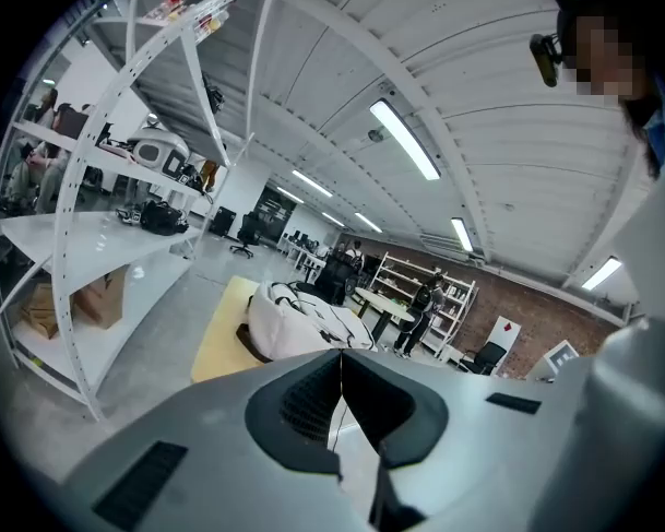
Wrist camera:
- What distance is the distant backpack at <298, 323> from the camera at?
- 39.4 cm
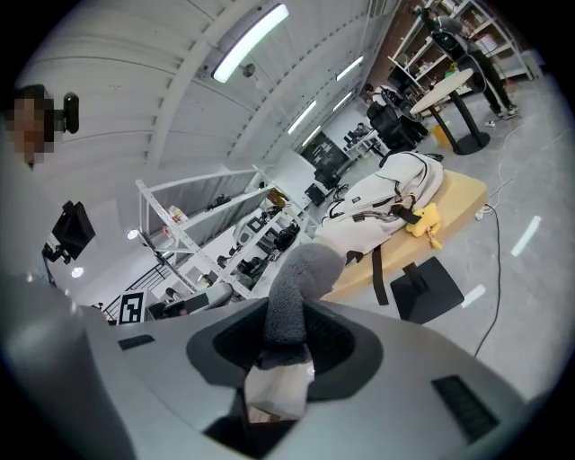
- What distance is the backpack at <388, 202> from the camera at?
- 35.2 cm
